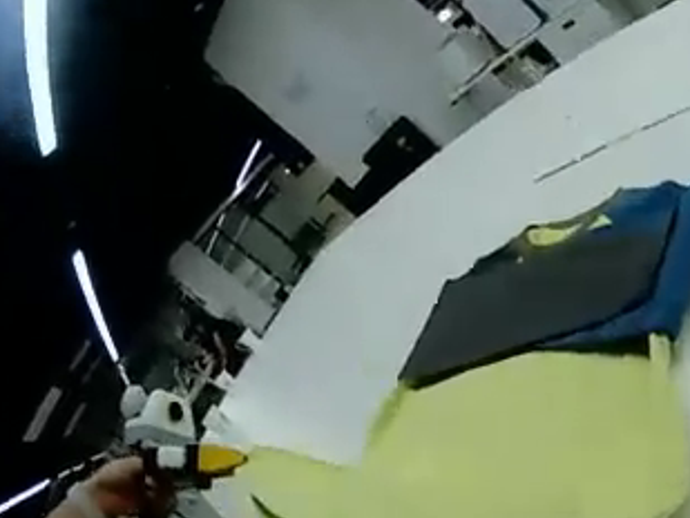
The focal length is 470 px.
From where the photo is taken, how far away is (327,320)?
1077mm

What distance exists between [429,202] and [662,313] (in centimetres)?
84.7

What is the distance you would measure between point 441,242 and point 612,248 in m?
0.447

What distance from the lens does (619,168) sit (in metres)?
0.433

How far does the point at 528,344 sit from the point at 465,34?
8.499 ft

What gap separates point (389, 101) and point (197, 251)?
4.376 meters

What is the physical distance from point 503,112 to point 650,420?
1.111m

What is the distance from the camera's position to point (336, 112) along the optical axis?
3204mm

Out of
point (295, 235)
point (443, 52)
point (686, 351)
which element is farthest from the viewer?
point (295, 235)

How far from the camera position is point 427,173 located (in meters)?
1.374

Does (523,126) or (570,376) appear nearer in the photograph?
(570,376)

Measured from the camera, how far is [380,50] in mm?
2943

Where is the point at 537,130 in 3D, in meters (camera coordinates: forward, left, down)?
(0.786, -0.333, -0.244)

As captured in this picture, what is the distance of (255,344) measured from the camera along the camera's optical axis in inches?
74.47

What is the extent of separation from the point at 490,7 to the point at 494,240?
2.160 metres

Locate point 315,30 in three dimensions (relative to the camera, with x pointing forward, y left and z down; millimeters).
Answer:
(2825, 263, -1486)

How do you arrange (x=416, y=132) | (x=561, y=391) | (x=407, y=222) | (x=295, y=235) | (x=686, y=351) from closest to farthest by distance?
1. (x=686, y=351)
2. (x=561, y=391)
3. (x=407, y=222)
4. (x=416, y=132)
5. (x=295, y=235)

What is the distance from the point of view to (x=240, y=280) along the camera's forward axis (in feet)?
21.538

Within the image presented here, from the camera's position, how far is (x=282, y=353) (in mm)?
1265

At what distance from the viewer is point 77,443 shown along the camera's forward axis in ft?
17.830

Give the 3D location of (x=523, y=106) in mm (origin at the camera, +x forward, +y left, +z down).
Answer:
(1038, -405, -382)

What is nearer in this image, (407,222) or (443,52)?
(407,222)

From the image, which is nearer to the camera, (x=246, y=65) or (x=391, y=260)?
(x=391, y=260)
